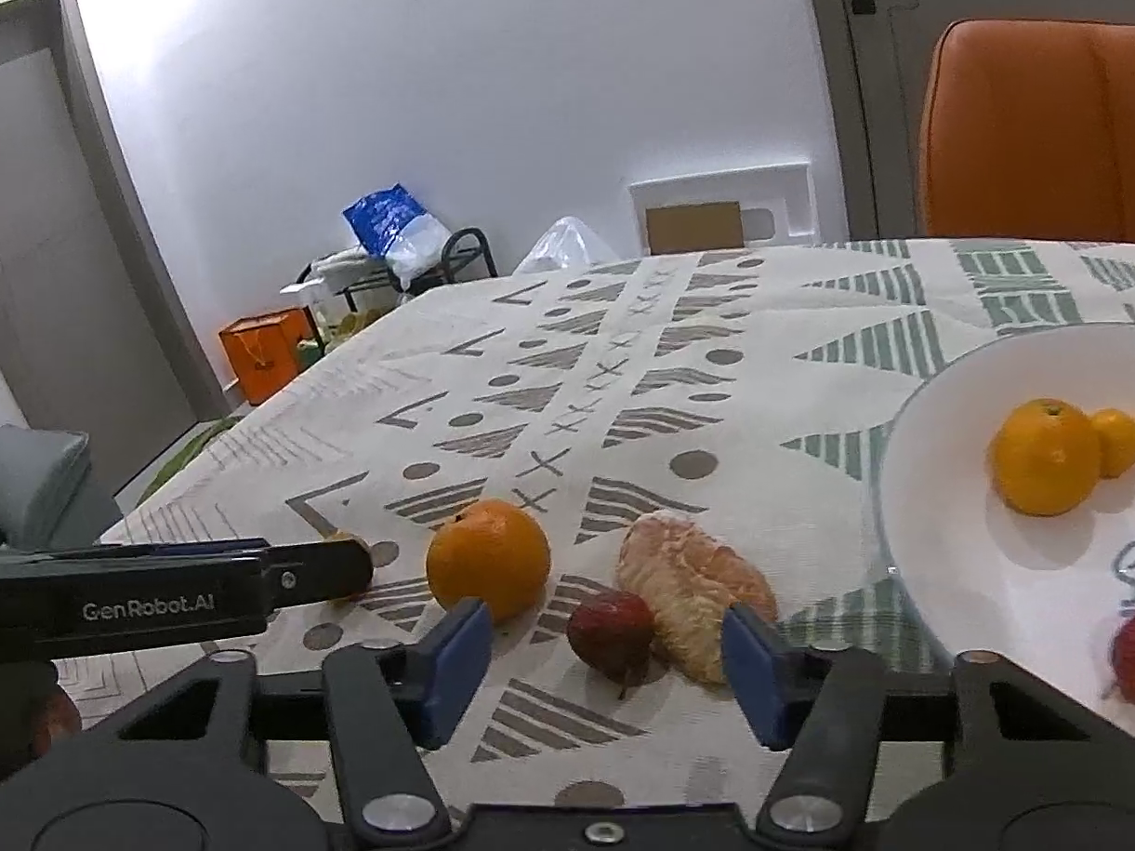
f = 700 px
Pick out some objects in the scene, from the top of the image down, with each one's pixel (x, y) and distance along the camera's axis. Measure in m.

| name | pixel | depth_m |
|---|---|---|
| blue plastic bag | [391, 225] | 1.831 |
| white plastic bag | [570, 244] | 1.637 |
| white plastic bag | [418, 247] | 1.812 |
| orange box | [261, 350] | 2.326 |
| peeled citrus segment | [688, 578] | 0.204 |
| red round fruit | [612, 631] | 0.192 |

